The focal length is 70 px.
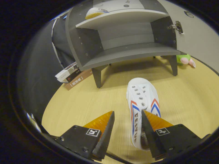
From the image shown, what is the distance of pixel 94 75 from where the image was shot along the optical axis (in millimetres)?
309

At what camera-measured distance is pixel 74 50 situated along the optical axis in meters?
0.220

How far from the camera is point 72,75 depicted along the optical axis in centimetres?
46.7

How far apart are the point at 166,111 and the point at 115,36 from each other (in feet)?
1.583

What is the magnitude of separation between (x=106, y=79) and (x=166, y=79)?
0.278 meters

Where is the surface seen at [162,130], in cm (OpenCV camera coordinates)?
(5.7, 6.5, 5.3)

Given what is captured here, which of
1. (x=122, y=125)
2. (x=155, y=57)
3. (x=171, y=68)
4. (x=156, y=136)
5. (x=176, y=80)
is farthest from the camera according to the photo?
(x=155, y=57)

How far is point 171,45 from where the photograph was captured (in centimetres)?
18.7

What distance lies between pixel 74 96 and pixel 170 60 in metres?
0.499

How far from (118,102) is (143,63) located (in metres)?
0.310

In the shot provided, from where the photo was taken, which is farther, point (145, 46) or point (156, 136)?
point (145, 46)

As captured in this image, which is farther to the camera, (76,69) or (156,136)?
(76,69)

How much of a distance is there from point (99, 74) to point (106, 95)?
103 millimetres

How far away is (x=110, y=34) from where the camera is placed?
0.365m

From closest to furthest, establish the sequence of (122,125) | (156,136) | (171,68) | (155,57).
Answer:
(156,136) < (122,125) < (171,68) < (155,57)

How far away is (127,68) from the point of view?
0.406 metres

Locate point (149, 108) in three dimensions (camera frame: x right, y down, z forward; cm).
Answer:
(8.3, 6.7, 13.2)

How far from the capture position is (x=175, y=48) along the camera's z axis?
0.168 metres

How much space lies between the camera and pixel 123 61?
51.4 centimetres

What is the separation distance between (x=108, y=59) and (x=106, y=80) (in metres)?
0.173

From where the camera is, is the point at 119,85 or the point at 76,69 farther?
the point at 76,69

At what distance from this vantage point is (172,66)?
22.1cm

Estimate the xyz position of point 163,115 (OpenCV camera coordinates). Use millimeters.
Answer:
(132, 99, 133)
